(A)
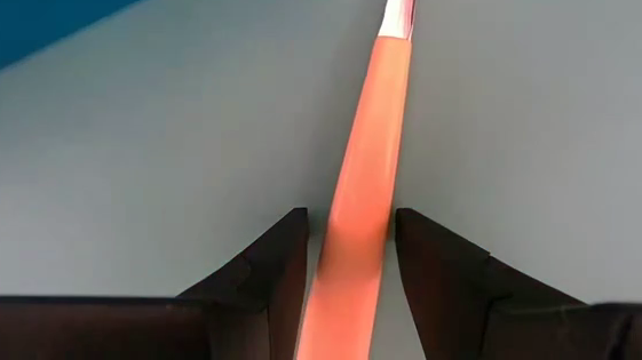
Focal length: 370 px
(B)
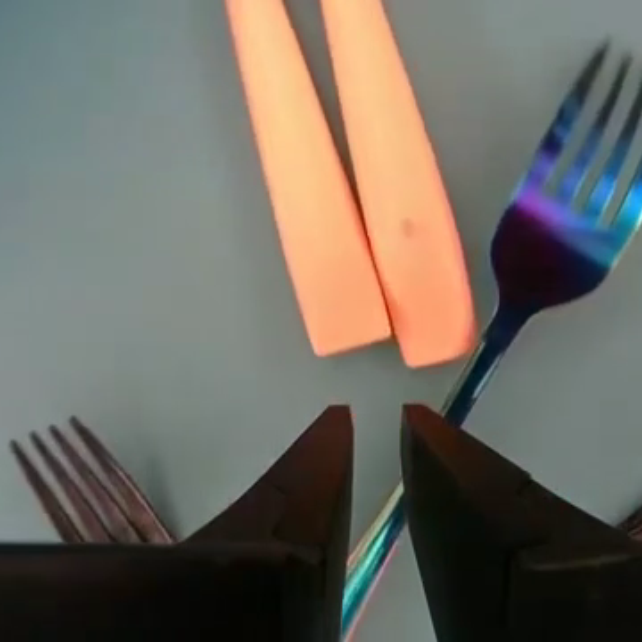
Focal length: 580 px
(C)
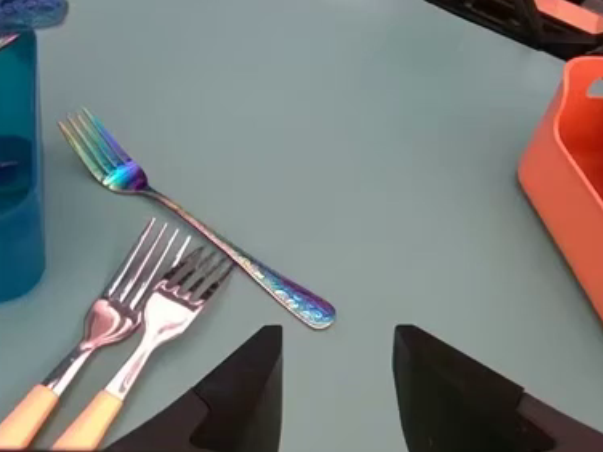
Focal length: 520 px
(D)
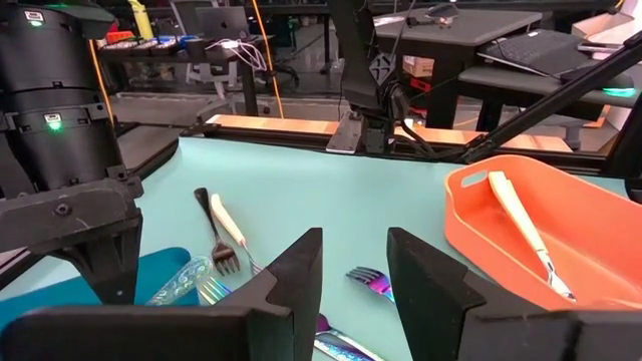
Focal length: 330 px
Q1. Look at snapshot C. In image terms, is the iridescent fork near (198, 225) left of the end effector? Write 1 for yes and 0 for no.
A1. 1

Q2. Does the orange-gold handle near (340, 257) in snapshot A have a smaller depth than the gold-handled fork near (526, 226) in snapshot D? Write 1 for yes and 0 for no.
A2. 1

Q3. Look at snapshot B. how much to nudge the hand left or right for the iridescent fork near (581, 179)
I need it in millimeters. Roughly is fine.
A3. Right by 49 mm.

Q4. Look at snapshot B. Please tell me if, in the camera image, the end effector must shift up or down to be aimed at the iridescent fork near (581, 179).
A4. Up.

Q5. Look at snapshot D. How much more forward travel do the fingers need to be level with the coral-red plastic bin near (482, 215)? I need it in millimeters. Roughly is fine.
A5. About 280 mm.

